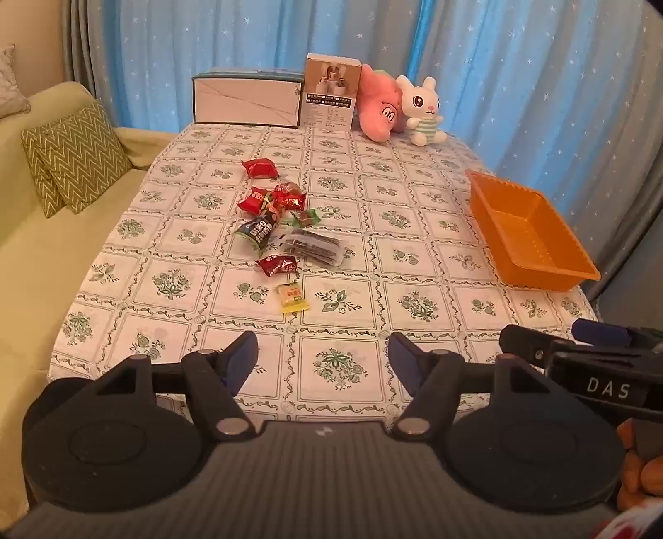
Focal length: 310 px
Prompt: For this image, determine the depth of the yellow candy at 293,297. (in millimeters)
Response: 345 millimeters

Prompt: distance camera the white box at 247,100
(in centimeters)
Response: 67.0 centimeters

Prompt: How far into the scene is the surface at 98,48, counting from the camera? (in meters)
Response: 0.856 meters

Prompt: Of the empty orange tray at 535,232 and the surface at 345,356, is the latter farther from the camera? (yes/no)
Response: no

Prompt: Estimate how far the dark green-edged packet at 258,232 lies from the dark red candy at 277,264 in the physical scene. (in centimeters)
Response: 5.6 centimeters

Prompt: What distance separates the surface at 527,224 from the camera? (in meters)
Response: 0.566 meters

